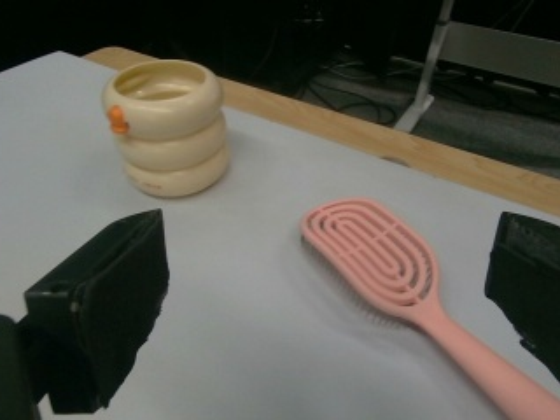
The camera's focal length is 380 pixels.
How far into the scene is the spot at pixel (483, 97), counting from the camera, in inches? Just the number.

71.5

how far away is the spot at pixel (310, 160) from the camera in this shot
Measure in inches. Just the number.

16.2

How far does the spot at pixel (387, 154) lie from the point of view of this shot, in inches? Just the number.

18.0

Work out how far the spot at pixel (324, 249) is from the camera's viewpoint. Measure in inches. Just the number.

10.8

Who's farther from the camera here, the spot at pixel (205, 289) or the spot at pixel (165, 18)?

spot at pixel (165, 18)

Let me know the depth of the spot at pixel (447, 373). Measure in inches. Just the number.

9.7

For the log: distance between the spot at pixel (447, 373) and the spot at pixel (310, 160), in inches? Just the number.

9.6

What is the distance between the spot at pixel (324, 249) and the spot at pixel (205, 289), measured point to point, in inches? Just the number.

3.8

